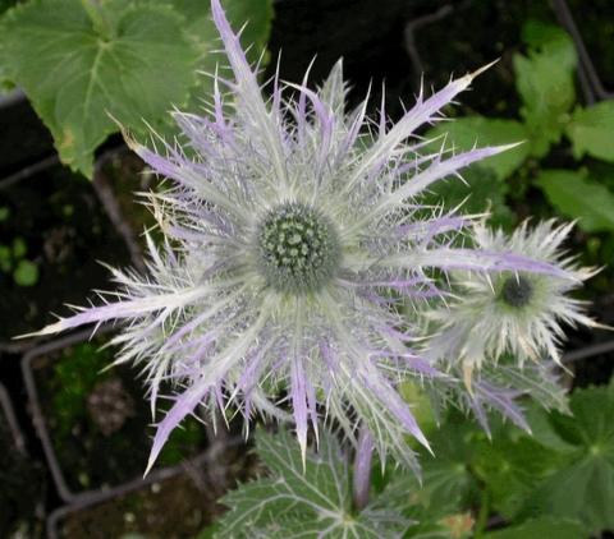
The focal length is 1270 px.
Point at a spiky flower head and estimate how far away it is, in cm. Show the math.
Pixel: (509, 303)
Edge pixels: (444, 363), (572, 226)
Size in pixels = sqrt((572 - 444)^2 + (363 - 226)^2) = 187 px
Real size: about 6.0 cm
Distance = focal length * real size / size in pixels = 1270 * 6.0 / 187 = 40.7 cm
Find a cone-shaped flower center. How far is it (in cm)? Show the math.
Pixel: (297, 248)
Edge pixels: (287, 203), (307, 291)
Size in pixels = sqrt((307 - 287)^2 + (291 - 203)^2) = 90 px
Real size: about 2.6 cm
Distance = focal length * real size / size in pixels = 1270 * 2.6 / 90 = 36.7 cm
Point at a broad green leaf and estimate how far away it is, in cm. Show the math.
Pixel: (546, 86)
Edge pixels: (541, 156), (549, 28)
Size in pixels = sqrt((549 - 541)^2 + (156 - 28)^2) = 128 px
Real size: about 5.7 cm
Distance = focal length * real size / size in pixels = 1270 * 5.7 / 128 = 56.6 cm
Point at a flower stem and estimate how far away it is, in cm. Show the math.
Pixel: (362, 468)
Edge pixels: (360, 510), (365, 425)
Size in pixels = sqrt((365 - 360)^2 + (510 - 425)^2) = 85 px
Real size: about 3.0 cm
Distance = focal length * real size / size in pixels = 1270 * 3.0 / 85 = 44.8 cm
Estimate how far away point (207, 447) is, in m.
0.627
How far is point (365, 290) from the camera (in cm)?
35.9
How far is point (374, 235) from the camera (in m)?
0.360
